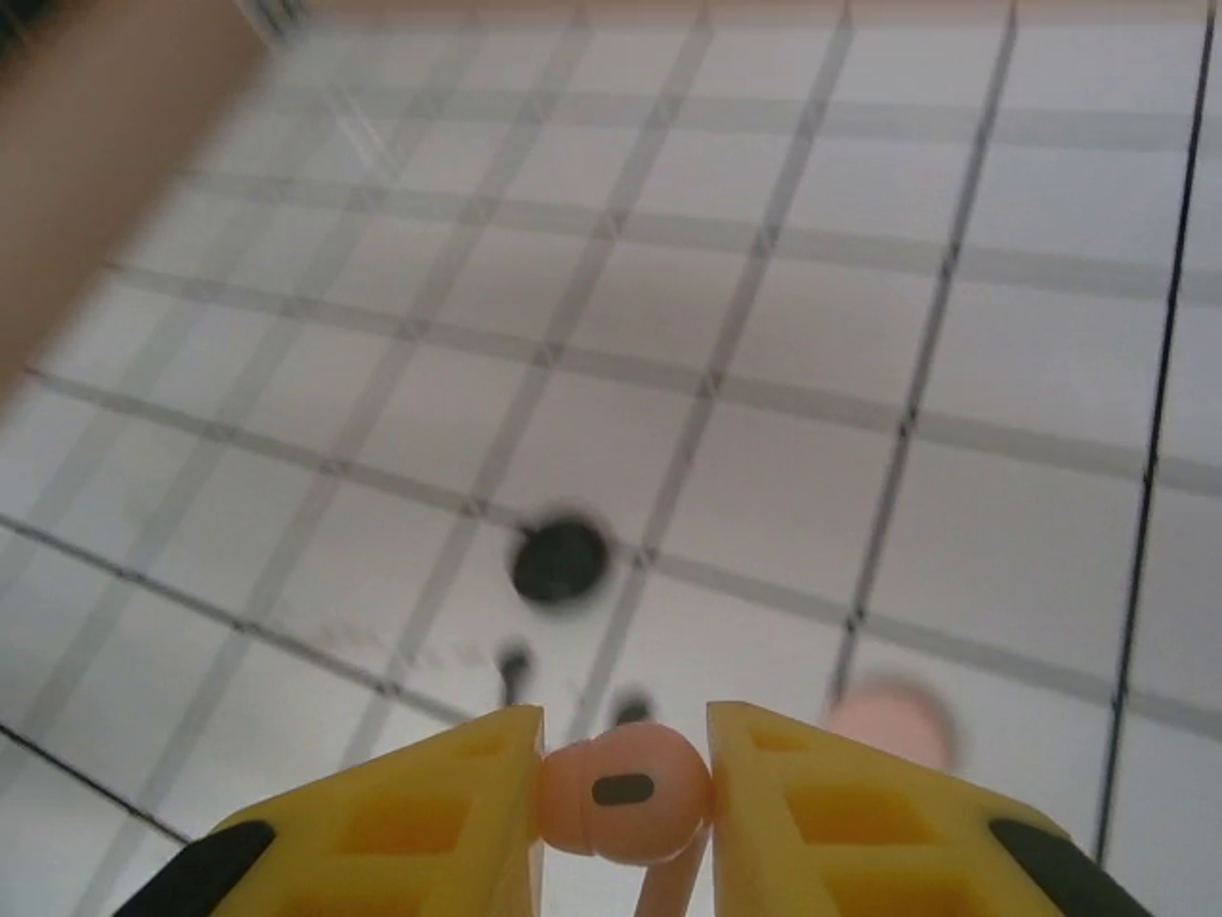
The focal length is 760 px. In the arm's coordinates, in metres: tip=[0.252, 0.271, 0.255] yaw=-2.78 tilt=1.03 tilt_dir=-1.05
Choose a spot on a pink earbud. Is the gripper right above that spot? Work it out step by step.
Pink earbud: at (619, 788)
Going straight down, the gripper lands at: (627, 745)
Error right in the picture ≈ 0.001 m
Error up in the picture ≈ -0.006 m
Picture right, in the arm's axes = (cos(yaw), sin(yaw)) = (cos(-2.78), sin(-2.78)) = (-0.935, -0.354)
Picture up, in the arm's axes = (-sin(yaw), cos(yaw)) = (0.354, -0.935)
Move = error right × picture right + error up × picture up = 0.001 × (-0.935, -0.354) + (-0.006) × (0.354, -0.935) = (-0.003, 0.005) m
Target = tip + move = (0.252, 0.271) + (-0.003, 0.005) = (0.249, 0.276) m
Length of the move = √((-0.003)² + 0.005²) = 0.006 m
Lined up (within 0.02 m)? 0.006 < 0.02, so yes
